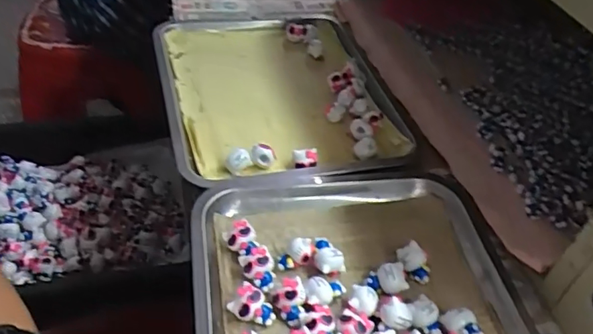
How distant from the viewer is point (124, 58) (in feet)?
3.607

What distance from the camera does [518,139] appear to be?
1.892 feet

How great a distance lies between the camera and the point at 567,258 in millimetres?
420

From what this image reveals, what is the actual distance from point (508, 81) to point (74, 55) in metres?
0.876

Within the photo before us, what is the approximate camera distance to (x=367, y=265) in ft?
1.518

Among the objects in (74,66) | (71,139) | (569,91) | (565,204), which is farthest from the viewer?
(74,66)

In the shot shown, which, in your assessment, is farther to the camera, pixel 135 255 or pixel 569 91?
pixel 135 255

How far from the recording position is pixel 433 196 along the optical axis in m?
0.520

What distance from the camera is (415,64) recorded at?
0.729 meters

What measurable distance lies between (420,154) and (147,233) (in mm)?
402

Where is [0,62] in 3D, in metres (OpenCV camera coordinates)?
(-0.852, -0.302, 1.533)

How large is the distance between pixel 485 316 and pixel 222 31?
1.593ft

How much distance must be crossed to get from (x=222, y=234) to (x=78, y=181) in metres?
0.408

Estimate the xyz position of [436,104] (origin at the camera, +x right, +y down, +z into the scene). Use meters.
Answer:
(0.185, -0.083, 0.692)

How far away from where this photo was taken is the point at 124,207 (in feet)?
2.460

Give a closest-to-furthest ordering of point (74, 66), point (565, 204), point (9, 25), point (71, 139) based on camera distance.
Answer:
1. point (565, 204)
2. point (71, 139)
3. point (74, 66)
4. point (9, 25)

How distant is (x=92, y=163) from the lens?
82.8 cm

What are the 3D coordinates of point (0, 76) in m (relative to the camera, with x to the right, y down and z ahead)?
(-0.872, -0.265, 1.568)

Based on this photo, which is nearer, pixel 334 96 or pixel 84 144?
pixel 334 96

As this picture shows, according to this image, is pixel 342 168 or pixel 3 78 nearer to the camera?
pixel 342 168

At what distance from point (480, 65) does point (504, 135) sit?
163mm

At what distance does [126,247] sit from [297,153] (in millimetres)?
318

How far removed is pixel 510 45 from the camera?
73.1cm
